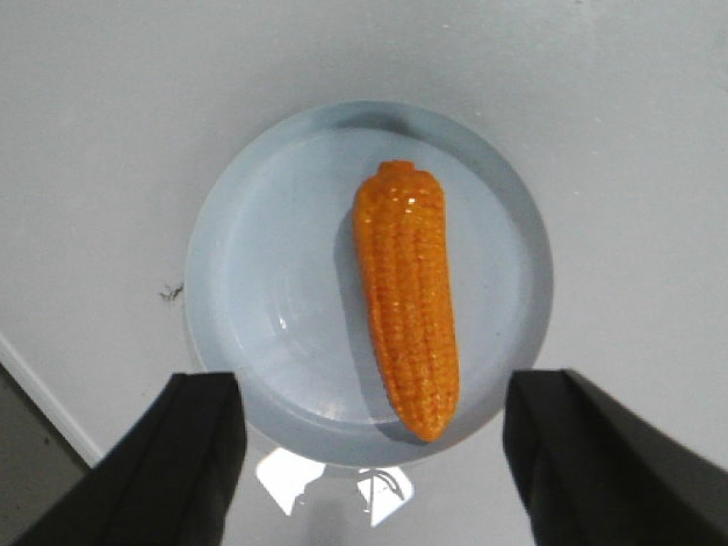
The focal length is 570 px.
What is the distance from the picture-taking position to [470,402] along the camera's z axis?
0.307 meters

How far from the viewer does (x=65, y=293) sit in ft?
1.014

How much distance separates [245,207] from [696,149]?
23.5 cm

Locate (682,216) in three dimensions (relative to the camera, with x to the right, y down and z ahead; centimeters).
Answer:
(16.5, -2.9, 29.9)

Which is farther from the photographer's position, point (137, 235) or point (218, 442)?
point (137, 235)

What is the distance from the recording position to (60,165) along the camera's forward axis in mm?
304

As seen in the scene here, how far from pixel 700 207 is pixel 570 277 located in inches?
2.95

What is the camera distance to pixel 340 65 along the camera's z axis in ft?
0.976

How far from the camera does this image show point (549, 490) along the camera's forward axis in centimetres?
8.8

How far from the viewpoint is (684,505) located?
0.231ft

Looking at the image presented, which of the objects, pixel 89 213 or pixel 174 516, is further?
pixel 89 213

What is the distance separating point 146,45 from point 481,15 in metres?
0.174

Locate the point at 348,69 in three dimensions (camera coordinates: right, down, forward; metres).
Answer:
(-0.008, -0.106, 0.297)

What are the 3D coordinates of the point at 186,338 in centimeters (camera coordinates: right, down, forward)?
(-9.6, 3.5, 31.0)

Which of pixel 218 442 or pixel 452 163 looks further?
pixel 452 163

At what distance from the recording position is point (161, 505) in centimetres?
7.6

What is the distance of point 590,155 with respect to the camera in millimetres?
298

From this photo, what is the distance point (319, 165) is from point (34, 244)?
159 mm

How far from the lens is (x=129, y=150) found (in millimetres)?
303

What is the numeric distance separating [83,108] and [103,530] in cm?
28.3
